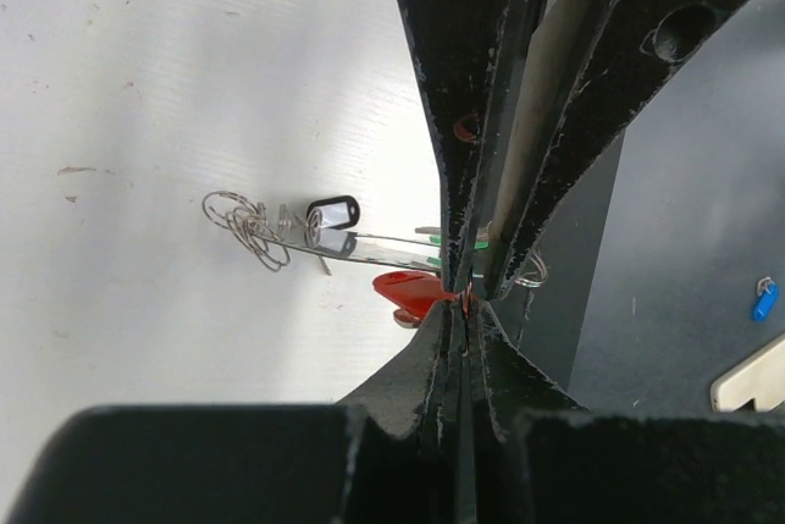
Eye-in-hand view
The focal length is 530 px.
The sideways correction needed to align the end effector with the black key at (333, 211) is 9.3 cm to the left.
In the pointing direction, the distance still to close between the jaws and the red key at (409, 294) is 1.0 cm.
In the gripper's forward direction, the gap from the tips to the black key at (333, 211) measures 16.7 cm.
